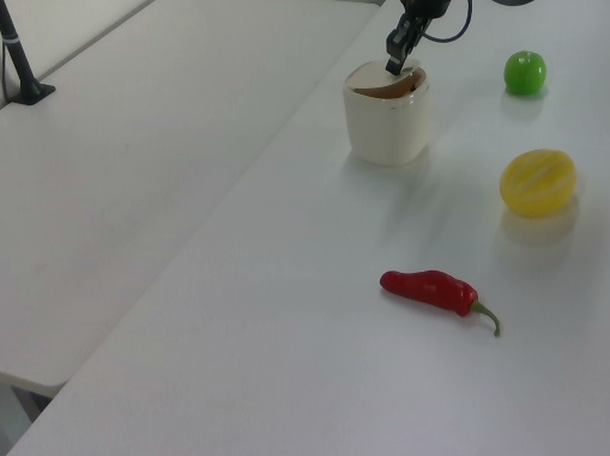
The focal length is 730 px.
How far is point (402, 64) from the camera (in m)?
1.13
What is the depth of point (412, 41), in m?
1.09
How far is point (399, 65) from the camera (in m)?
1.14
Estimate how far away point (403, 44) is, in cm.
105.1
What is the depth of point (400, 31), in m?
1.05
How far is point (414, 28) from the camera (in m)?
1.06
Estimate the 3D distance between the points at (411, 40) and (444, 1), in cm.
9.2
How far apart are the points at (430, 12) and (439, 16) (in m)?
0.02
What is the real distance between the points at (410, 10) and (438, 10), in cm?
3.9
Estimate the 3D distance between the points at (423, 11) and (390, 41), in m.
0.06
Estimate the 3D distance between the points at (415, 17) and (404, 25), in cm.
2.1
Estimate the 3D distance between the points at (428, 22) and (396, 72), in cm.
10.0
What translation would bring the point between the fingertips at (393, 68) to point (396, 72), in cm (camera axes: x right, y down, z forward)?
0.3, 0.7, -0.9
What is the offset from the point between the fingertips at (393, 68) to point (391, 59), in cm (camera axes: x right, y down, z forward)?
-0.5, -1.1, -2.7
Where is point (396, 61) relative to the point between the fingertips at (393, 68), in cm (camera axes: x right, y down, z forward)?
0.3, -0.7, -2.8
